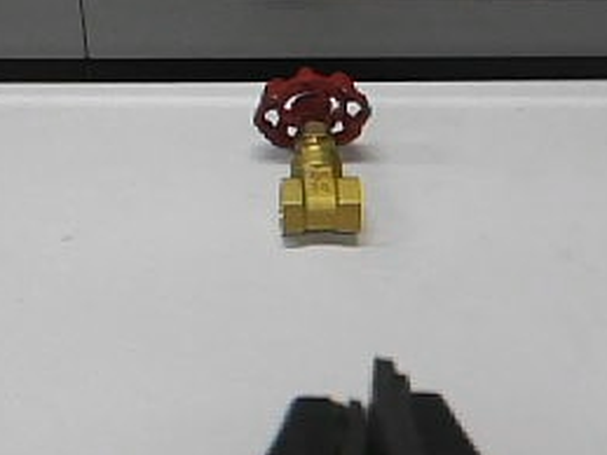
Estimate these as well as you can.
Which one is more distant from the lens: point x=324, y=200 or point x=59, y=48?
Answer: Point x=59, y=48.
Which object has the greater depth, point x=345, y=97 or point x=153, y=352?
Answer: Point x=345, y=97.
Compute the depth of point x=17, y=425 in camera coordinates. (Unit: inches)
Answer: 16.2 in.
